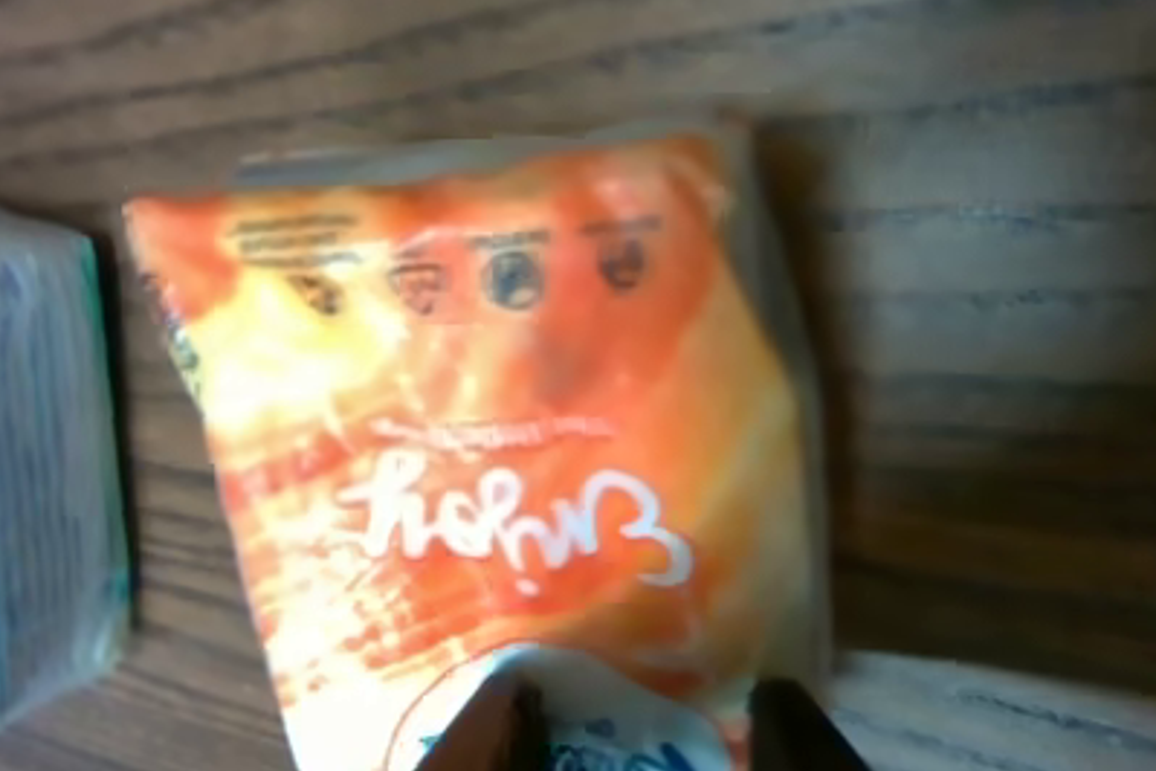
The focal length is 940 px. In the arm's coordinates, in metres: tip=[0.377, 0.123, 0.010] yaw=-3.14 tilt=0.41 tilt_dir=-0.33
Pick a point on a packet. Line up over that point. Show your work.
Packet: at (482, 323)
Going straight down, the gripper lands at: (668, 723)
Error right in the image ≈ -0.013 m
Error up in the image ≈ 0.042 m
Image right, in the arm's axes = (cos(yaw), sin(yaw)) = (cos(-3.14), sin(-3.14)) = (-1.000, -0.002)
Image up, in the arm's axes = (-sin(yaw), cos(yaw)) = (0.002, -1.000)
Move = error right × image right + error up × image up = -0.013 × (-1.000, -0.002) + 0.042 × (0.002, -1.000) = (0.013, -0.042) m
Goal = tip + move = (0.377, 0.123) + (0.013, -0.042) = (0.390, 0.081) m
Length of the move = √(0.013² + (-0.042)²) = 0.044 m
Lined up before moving (within 0.02 m)? 0.044 ≥ 0.02, so no
